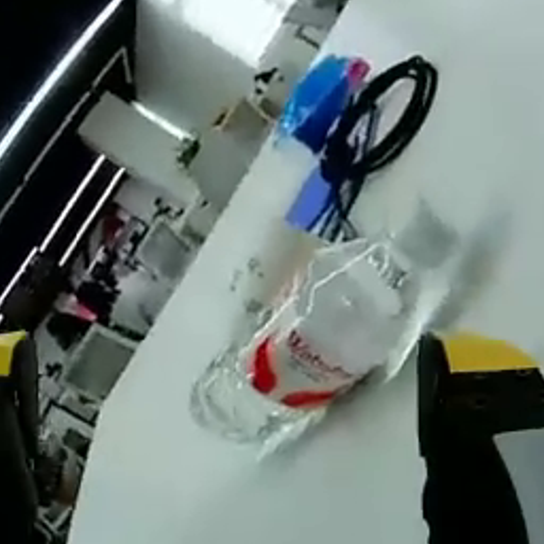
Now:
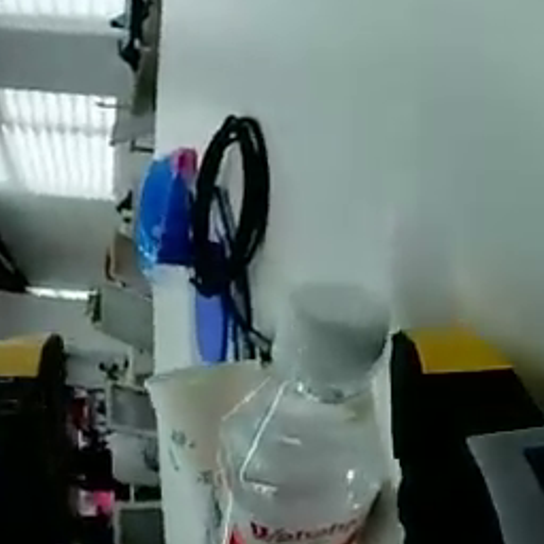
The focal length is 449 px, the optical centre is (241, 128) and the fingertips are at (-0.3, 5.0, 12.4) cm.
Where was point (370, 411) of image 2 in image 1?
[411, 310]
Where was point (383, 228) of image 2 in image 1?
[496, 197]
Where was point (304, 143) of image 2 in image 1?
[467, 108]
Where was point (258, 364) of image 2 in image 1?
[340, 244]
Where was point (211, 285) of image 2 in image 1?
[329, 174]
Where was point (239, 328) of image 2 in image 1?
[335, 214]
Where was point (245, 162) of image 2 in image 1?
[412, 99]
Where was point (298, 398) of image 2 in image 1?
[370, 268]
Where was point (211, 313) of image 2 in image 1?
[318, 194]
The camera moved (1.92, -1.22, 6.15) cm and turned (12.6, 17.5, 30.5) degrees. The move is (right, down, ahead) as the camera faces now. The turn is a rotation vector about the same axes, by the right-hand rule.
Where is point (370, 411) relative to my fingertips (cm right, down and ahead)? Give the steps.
Match in image 1: (411, 310)
Lens distortion: too large to triangulate
Depth: about 14.2 cm
Right of the camera: about 5.0 cm
Down from the camera: about 10.8 cm
Offset = (right, down, depth) - fingertips = (5.0, 10.8, 14.2) - (-0.3, 5.0, 12.4) = (5.3, 5.8, 1.8) cm
Between the fingers? no
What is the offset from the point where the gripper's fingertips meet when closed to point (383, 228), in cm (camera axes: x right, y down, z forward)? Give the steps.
Match in image 1: (496, 197)
Lens distortion: too large to triangulate
Depth: about 16.1 cm
Right of the camera: about 5.4 cm
Down from the camera: about 3.8 cm
Offset = (right, down, depth) - fingertips = (5.4, 3.8, 16.1) - (-0.3, 5.0, 12.4) = (5.7, -1.2, 3.7) cm
Between the fingers? no
